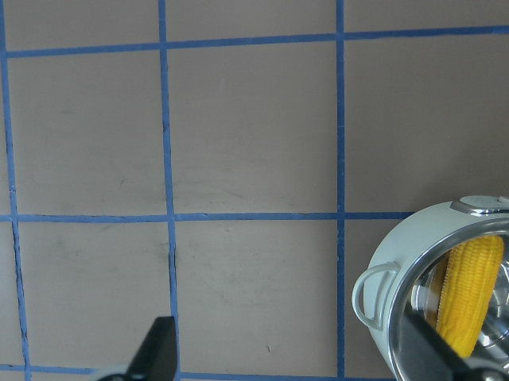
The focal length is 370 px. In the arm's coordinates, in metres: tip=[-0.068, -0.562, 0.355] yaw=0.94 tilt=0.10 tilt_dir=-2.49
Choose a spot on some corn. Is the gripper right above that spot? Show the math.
Corn: pixel (474, 261)
Spot straight below the gripper: (290, 213)
Offset right in the image ≈ 0.203 m
Offset up in the image ≈ -0.040 m
Image right, in the arm's axes = (cos(yaw), sin(yaw)) = (cos(0.94), sin(0.94)) = (0.590, 0.808)
Image up, in the arm's axes = (-sin(yaw), cos(yaw)) = (-0.808, 0.590)
Move = offset right × image right + offset up × image up = 0.203 × (0.590, 0.808) + (-0.040) × (-0.808, 0.590) = (0.152, 0.140) m
Target = tip + move = (-0.068, -0.562) + (0.152, 0.140) = (0.084, -0.422) m
Length of the move = √(0.152² + 0.140²) = 0.207 m
Lined up (within 0.02 m)? 0.207 ≥ 0.02, so no
